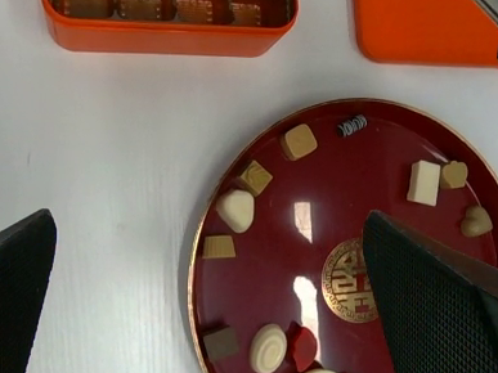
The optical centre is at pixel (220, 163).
Please report the offset of the gold round emblem from the fingertips as a signed x, y, z triple in millimeters along the camera axes x right, y down, z forward.
=> [107, 81, 269]
